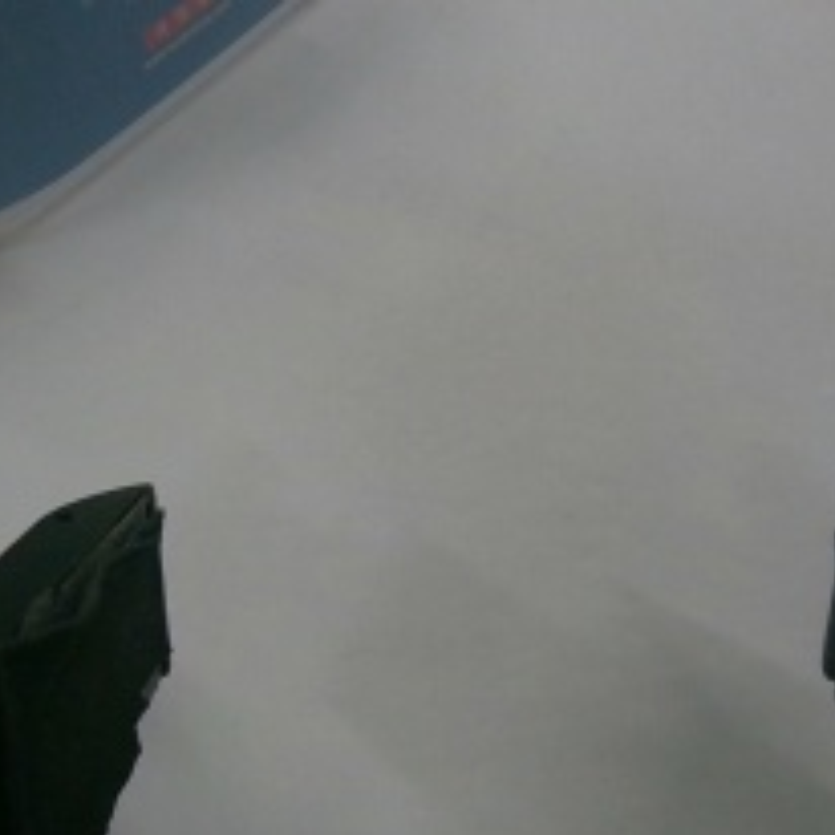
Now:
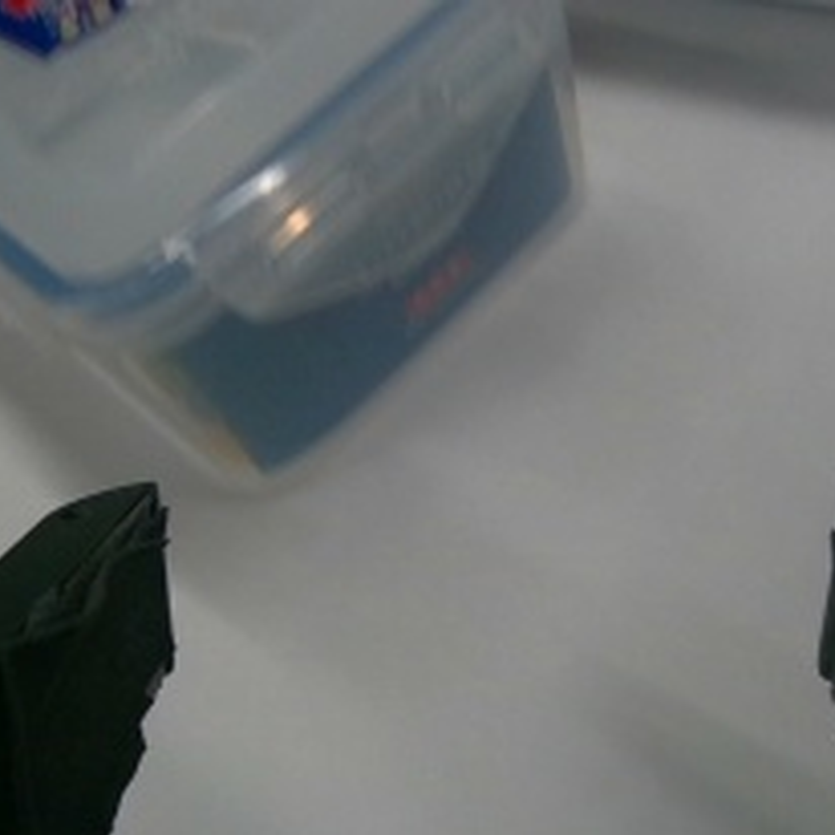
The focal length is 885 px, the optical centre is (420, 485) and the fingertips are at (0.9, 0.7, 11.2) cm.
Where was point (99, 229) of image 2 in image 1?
out of view
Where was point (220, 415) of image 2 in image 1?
out of view
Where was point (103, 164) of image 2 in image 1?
out of view
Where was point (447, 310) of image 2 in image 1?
[196, 52]
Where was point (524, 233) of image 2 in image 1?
out of view
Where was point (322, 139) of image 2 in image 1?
out of view
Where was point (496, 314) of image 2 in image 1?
[255, 70]
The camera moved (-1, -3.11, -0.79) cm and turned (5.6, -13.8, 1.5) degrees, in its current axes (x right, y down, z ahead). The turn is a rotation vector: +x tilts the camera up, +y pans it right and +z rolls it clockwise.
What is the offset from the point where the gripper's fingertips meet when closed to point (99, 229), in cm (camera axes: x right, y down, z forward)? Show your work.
Same point in image 1: out of view, so can't triangulate
Depth by eye ≈ 14.8 cm
Right of the camera = (x - centre x) * depth / focal length = (99 - 420) * 14.8 / 885 = -5.4 cm
Down from the camera = (y - centre y) * depth / focal length = (229 - 485) * 14.8 / 885 = -4.3 cm
From the fingertips = (right, down, depth) - fingertips = (-5.4, -4.3, 14.8) - (0.9, 0.7, 11.2) = (-6.3, -5.0, 3.6) cm
If I closed now, would that point be between the fingertips? no
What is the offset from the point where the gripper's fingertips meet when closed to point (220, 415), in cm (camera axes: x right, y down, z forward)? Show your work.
Same point in image 1: out of view, so can't triangulate
Depth by eye ≈ 16.8 cm
Right of the camera = (x - centre x) * depth / focal length = (220 - 420) * 16.8 / 885 = -3.8 cm
Down from the camera = (y - centre y) * depth / focal length = (415 - 485) * 16.8 / 885 = -1.3 cm
From the fingertips = (right, down, depth) - fingertips = (-3.8, -1.3, 16.8) - (0.9, 0.7, 11.2) = (-4.7, -2.0, 5.6) cm
If I closed now, would that point be between the fingertips? no
